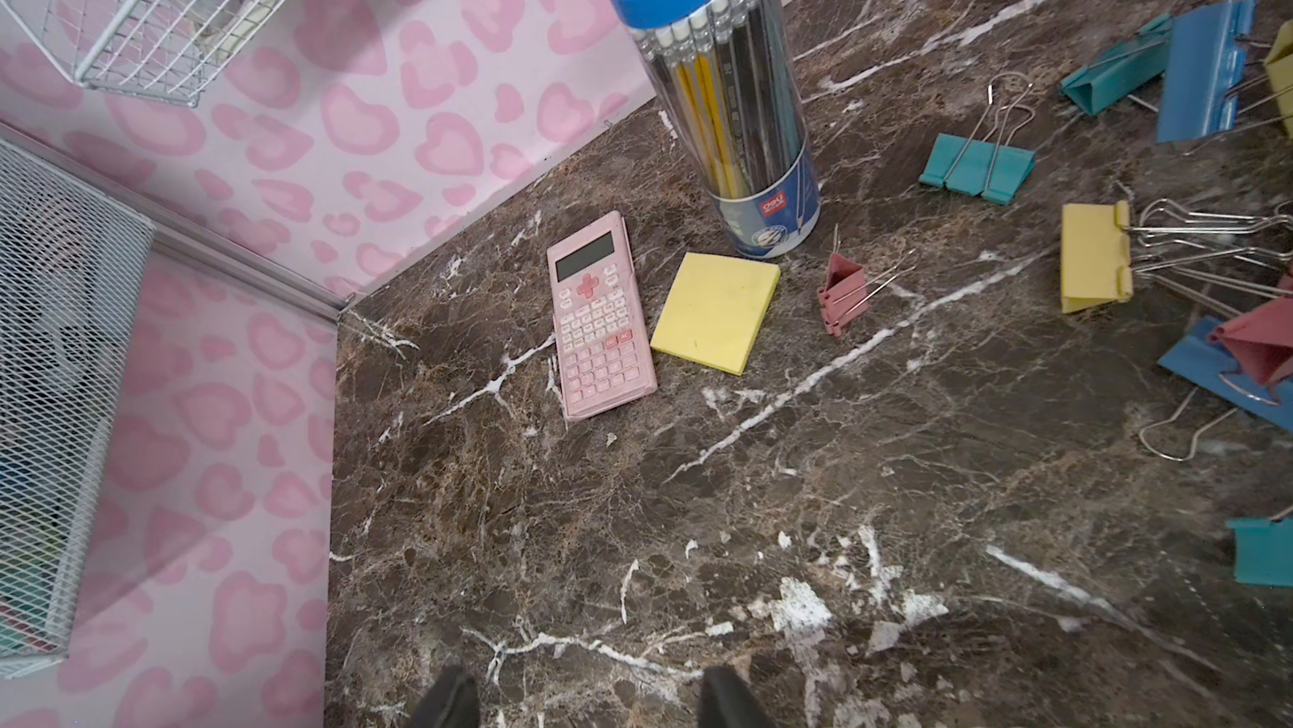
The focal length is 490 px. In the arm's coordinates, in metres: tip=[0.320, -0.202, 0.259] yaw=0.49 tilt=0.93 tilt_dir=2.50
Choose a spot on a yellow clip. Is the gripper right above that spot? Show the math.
Yellow clip: pixel (1094, 225)
Where the gripper would land: (790, 626)
Offset right in the picture ≈ 0.178 m
Offset up in the picture ≈ 0.185 m
Picture right, in the arm's axes = (cos(yaw), sin(yaw)) = (cos(0.49), sin(0.49)) = (0.882, 0.471)
Picture up, in the arm's axes = (-sin(yaw), cos(yaw)) = (-0.471, 0.882)
Move = offset right · picture right + offset up · picture up = 0.178 · (0.882, 0.471) + 0.185 · (-0.471, 0.882) = (0.070, 0.247) m
Target = tip + move = (0.320, -0.202) + (0.070, 0.247) = (0.390, 0.045) m
Length of the move = √(0.070² + 0.247²) = 0.257 m
Lined up (within 0.02 m)? 0.257 ≥ 0.02, so no
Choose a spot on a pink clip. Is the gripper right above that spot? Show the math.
Pink clip: pixel (845, 290)
Where the gripper would land: (790, 626)
Offset right in the picture ≈ 0.061 m
Offset up in the picture ≈ 0.175 m
Picture right, in the arm's axes = (cos(yaw), sin(yaw)) = (cos(0.49), sin(0.49)) = (0.882, 0.471)
Picture up, in the arm's axes = (-sin(yaw), cos(yaw)) = (-0.471, 0.882)
Move = offset right · picture right + offset up · picture up = 0.061 · (0.882, 0.471) + 0.175 · (-0.471, 0.882) = (-0.029, 0.183) m
Target = tip + move = (0.320, -0.202) + (-0.029, 0.183) = (0.291, -0.019) m
Length of the move = √((-0.029)² + 0.183²) = 0.185 m
Lined up (within 0.02 m)? 0.185 ≥ 0.02, so no
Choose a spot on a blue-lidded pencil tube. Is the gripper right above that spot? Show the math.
Blue-lidded pencil tube: pixel (702, 20)
Where the gripper would land: (790, 626)
Offset right in the picture ≈ 0.025 m (measured parallel to the ground, though from here the point appears left of the landing spot)
Offset up in the picture ≈ 0.229 m
Picture right, in the arm's axes = (cos(yaw), sin(yaw)) = (cos(0.49), sin(0.49)) = (0.882, 0.471)
Picture up, in the arm's axes = (-sin(yaw), cos(yaw)) = (-0.471, 0.882)
Move = offset right · picture right + offset up · picture up = 0.025 · (0.882, 0.471) + 0.229 · (-0.471, 0.882) = (-0.086, 0.214) m
Target = tip + move = (0.320, -0.202) + (-0.086, 0.214) = (0.234, 0.012) m
Length of the move = √((-0.086)² + 0.214²) = 0.231 m
Lined up (within 0.02 m)? 0.231 ≥ 0.02, so no
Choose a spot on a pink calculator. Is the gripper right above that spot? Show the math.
Pink calculator: pixel (600, 329)
Where the gripper would land: (790, 626)
Offset right in the picture ≈ -0.116 m
Offset up in the picture ≈ 0.212 m
Picture right, in the arm's axes = (cos(yaw), sin(yaw)) = (cos(0.49), sin(0.49)) = (0.882, 0.471)
Picture up, in the arm's axes = (-sin(yaw), cos(yaw)) = (-0.471, 0.882)
Move = offset right · picture right + offset up · picture up = -0.116 · (0.882, 0.471) + 0.212 · (-0.471, 0.882) = (-0.202, 0.132) m
Target = tip + move = (0.320, -0.202) + (-0.202, 0.132) = (0.118, -0.070) m
Length of the move = √((-0.202)² + 0.132²) = 0.241 m
Lined up (within 0.02 m)? 0.241 ≥ 0.02, so no
